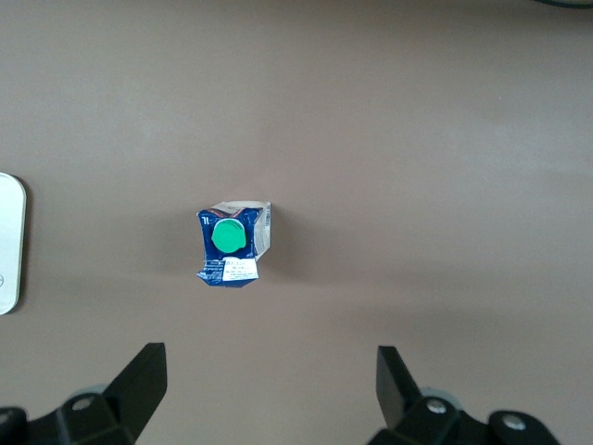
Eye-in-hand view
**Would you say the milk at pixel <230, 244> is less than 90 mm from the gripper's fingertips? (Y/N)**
N

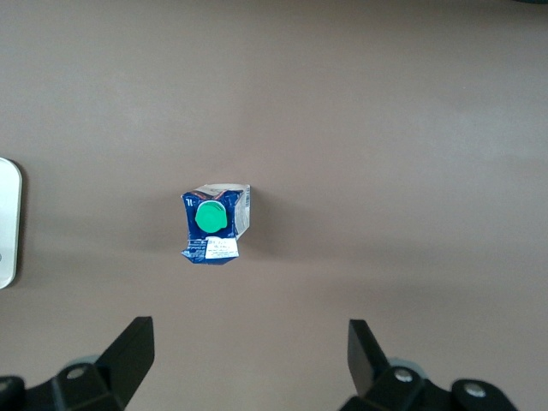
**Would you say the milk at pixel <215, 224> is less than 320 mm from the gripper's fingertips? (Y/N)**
Y

